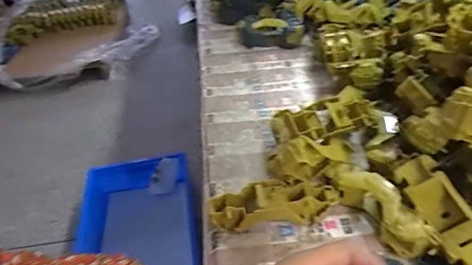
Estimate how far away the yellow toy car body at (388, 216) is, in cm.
52.9
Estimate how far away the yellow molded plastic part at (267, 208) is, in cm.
55.4
